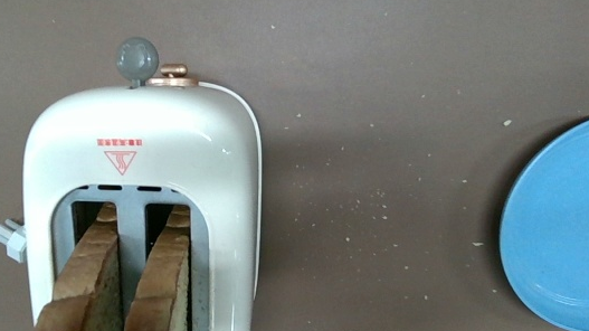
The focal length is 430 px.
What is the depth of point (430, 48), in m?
0.358
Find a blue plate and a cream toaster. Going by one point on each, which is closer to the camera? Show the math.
Blue plate: at (554, 232), depth ≈ 37.9 cm
Cream toaster: at (146, 198), depth ≈ 23.6 cm
Comparison: 23.6 < 37.9
Answer: cream toaster
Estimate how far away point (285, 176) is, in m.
0.390
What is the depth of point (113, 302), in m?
0.234
